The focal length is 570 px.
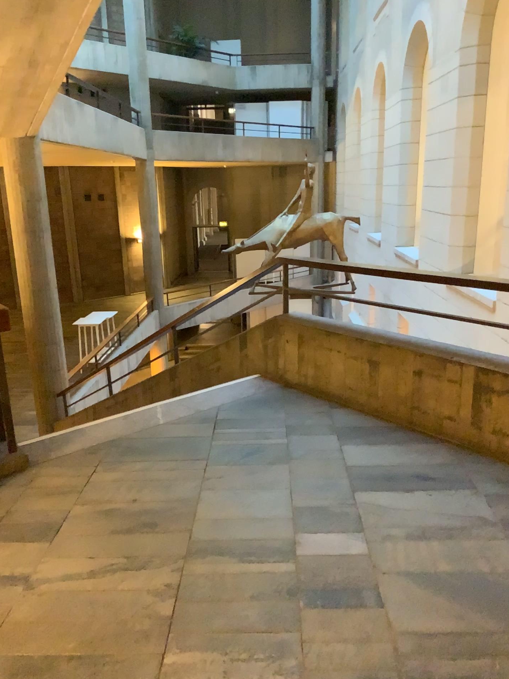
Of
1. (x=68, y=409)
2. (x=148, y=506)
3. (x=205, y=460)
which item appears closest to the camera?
(x=148, y=506)

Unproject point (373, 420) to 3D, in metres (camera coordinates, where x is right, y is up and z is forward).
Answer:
(0.77, -0.52, 3.68)

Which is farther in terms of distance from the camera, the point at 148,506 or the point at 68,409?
the point at 68,409

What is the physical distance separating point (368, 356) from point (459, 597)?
1.84m

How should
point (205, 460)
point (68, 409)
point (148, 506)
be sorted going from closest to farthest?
1. point (148, 506)
2. point (205, 460)
3. point (68, 409)

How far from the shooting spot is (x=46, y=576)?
2262 mm

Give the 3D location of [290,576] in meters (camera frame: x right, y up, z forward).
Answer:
(0.14, -0.92, 2.22)

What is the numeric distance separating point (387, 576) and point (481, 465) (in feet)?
3.50

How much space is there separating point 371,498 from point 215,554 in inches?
32.3

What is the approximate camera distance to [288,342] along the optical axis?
13.9 feet

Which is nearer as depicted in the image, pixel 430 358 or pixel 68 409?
pixel 430 358

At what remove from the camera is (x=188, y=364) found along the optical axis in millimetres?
4929

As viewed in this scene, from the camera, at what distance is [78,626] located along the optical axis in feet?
6.57

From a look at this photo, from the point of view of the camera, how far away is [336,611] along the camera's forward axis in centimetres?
203

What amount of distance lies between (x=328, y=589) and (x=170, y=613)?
0.59 m

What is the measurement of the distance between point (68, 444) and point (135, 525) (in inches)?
39.5

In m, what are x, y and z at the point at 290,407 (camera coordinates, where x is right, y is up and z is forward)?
(0.25, -0.46, 3.89)

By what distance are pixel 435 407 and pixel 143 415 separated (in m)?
1.86

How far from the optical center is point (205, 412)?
3.82 metres

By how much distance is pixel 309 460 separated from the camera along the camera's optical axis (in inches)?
123

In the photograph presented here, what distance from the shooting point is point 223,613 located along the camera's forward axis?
6.68ft

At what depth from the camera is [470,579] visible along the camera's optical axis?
2.16m
